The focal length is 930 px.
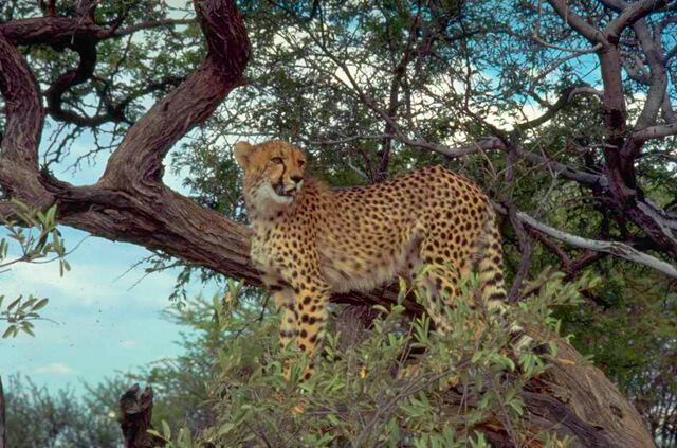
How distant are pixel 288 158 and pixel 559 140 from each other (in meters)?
3.99

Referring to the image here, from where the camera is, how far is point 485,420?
5.58 m

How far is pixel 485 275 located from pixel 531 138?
309 cm

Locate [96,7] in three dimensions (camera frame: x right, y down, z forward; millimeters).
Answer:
(-2663, -2377, 10266)

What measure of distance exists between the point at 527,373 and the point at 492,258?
7.78 feet

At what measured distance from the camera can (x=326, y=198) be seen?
617cm

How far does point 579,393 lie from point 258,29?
4.61 meters

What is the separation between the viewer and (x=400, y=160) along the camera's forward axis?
9.57 metres

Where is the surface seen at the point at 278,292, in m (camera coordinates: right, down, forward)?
(-0.39, 0.44, 6.01)

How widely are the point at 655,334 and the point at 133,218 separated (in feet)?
26.0

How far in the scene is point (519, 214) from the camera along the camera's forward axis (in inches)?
320

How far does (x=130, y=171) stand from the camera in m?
6.46

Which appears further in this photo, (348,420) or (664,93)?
(664,93)

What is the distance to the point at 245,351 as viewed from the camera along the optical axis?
164 inches

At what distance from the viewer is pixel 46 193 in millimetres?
6090

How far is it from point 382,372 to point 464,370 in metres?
0.39

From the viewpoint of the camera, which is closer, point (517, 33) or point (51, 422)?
point (517, 33)

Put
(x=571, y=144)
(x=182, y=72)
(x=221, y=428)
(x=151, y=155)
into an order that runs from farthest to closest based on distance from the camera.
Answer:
(x=182, y=72), (x=571, y=144), (x=151, y=155), (x=221, y=428)

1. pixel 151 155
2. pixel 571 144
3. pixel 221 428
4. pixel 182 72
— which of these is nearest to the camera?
pixel 221 428

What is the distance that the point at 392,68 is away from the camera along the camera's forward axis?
8719mm

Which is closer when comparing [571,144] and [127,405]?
[127,405]

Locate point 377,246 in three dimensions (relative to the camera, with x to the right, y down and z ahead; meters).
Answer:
(0.25, 0.15, 6.11)

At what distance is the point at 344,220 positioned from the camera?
6.10 m
